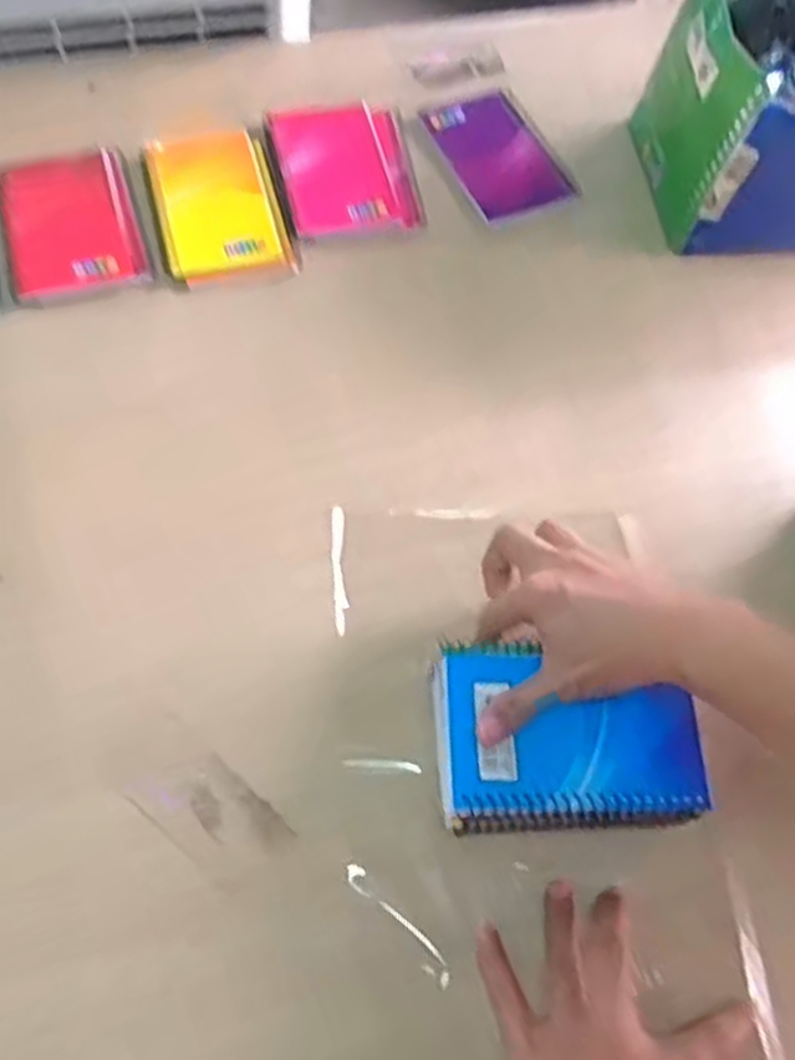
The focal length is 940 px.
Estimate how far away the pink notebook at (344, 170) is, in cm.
72.1
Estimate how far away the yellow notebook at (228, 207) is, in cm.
70.1
